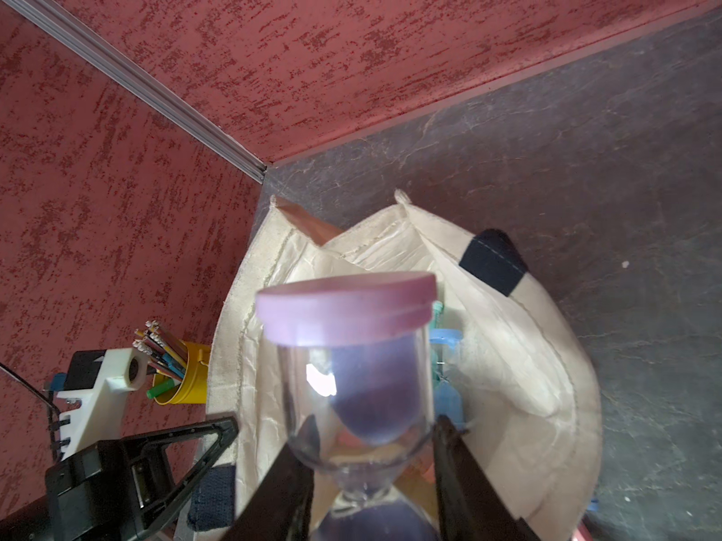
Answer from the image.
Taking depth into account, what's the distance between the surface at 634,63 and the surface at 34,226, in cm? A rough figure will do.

Approx. 85 centimetres.

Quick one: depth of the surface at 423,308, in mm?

Approx. 73 millimetres.

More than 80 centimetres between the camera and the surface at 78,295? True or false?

False.

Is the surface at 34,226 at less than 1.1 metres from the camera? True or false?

True.

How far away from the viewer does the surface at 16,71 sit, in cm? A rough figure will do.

Approx. 46 centimetres.

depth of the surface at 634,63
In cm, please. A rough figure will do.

Approx. 36 centimetres.

